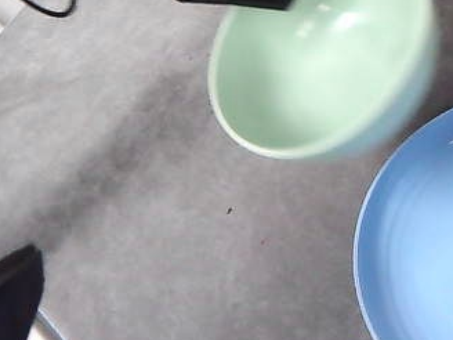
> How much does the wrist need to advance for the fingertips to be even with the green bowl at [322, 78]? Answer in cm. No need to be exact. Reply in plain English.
About 29 cm along the axis.
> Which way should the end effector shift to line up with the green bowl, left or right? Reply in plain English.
Should be right.
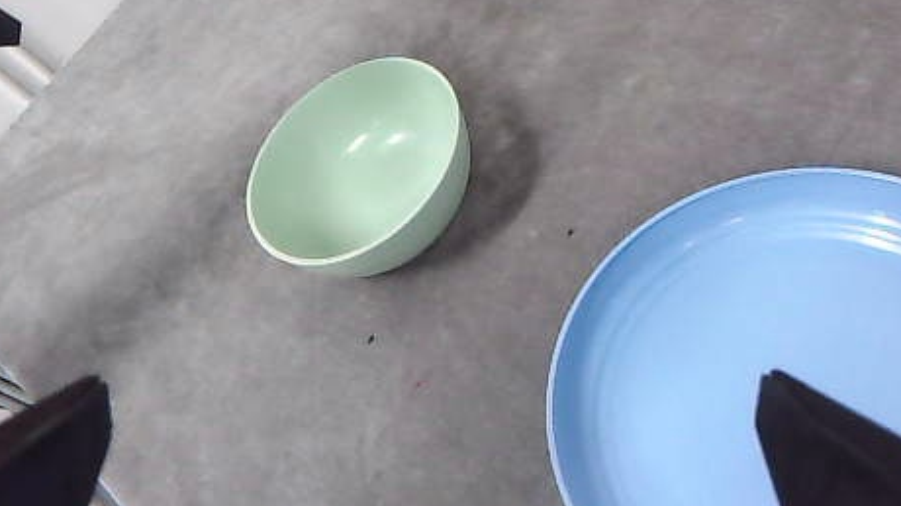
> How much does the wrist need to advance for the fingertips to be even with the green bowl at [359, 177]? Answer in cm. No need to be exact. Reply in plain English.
About 42 cm along the axis.
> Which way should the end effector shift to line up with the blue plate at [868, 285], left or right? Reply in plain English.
Should be right.
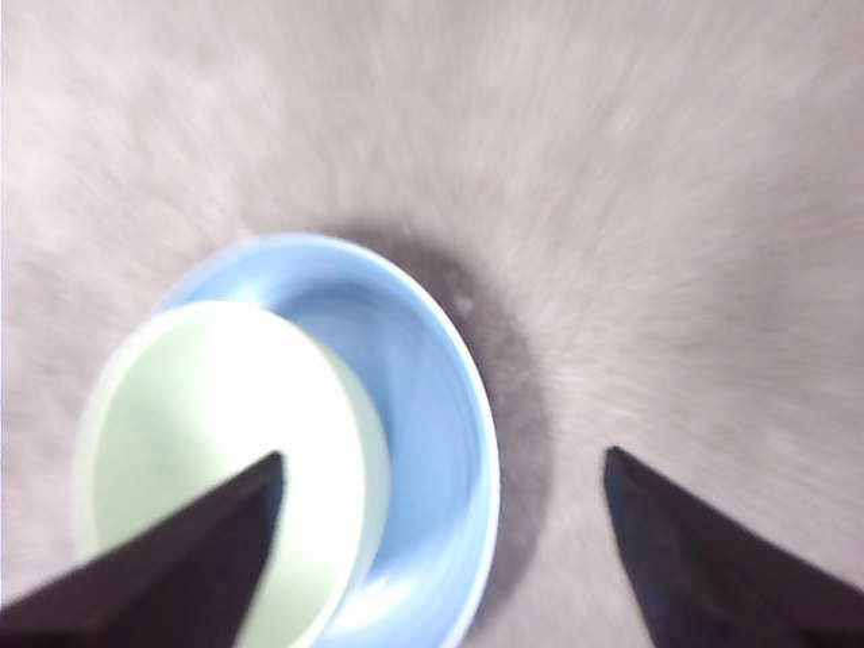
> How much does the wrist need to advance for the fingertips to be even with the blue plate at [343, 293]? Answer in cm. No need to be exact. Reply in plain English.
About 16 cm along the axis.
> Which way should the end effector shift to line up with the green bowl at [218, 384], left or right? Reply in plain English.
Should be left.
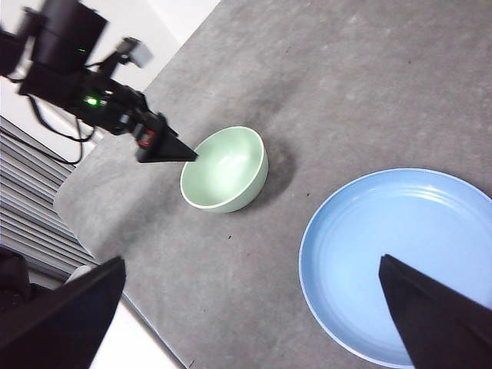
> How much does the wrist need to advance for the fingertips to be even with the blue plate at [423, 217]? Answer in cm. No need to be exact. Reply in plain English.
About 23 cm along the axis.
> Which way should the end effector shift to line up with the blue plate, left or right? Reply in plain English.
Should be right.
